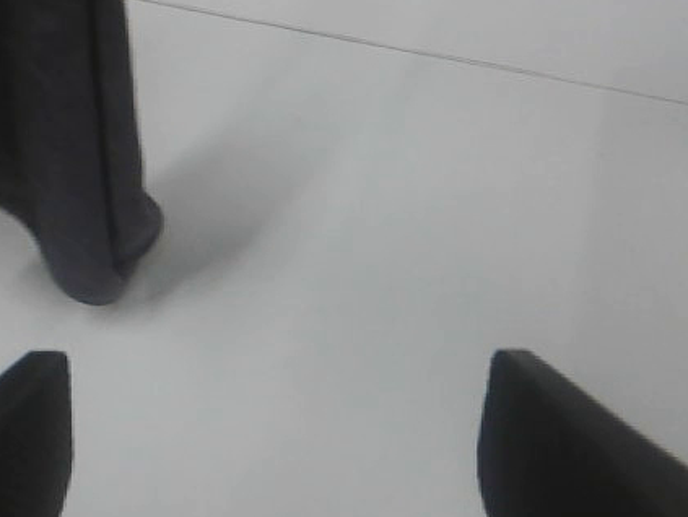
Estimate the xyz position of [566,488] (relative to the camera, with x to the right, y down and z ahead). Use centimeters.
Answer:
(2.5, 2.6, 9.7)

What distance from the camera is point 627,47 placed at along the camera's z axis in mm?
658

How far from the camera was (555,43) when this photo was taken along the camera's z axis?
0.66 meters

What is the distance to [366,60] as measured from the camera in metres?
0.65

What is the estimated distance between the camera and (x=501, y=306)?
0.49 meters

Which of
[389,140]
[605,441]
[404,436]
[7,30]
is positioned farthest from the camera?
[389,140]

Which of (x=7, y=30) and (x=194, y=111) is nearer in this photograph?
(x=7, y=30)

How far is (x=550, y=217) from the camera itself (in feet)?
1.78

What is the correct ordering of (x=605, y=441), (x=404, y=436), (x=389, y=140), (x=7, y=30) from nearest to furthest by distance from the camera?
(x=605, y=441) < (x=7, y=30) < (x=404, y=436) < (x=389, y=140)

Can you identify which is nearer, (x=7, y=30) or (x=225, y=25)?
(x=7, y=30)

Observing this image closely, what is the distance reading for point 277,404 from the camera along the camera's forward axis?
44.7 centimetres

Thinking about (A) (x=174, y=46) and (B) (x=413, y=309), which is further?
(A) (x=174, y=46)

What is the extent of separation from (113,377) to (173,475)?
0.07m

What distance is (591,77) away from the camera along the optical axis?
2.068 feet

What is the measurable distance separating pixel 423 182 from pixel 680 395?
0.20 m

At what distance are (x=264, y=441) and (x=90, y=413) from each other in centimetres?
9.6

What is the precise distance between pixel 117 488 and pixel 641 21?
0.54 m

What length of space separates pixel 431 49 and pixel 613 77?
0.14m

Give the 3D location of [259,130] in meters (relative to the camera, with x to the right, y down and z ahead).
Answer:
(-0.062, -0.093, 0.588)

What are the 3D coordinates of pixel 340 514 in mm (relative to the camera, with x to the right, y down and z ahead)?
(-2, 124, 411)

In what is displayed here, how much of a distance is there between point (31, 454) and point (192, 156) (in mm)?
483

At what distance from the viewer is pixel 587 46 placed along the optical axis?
657mm

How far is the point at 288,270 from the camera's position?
505mm
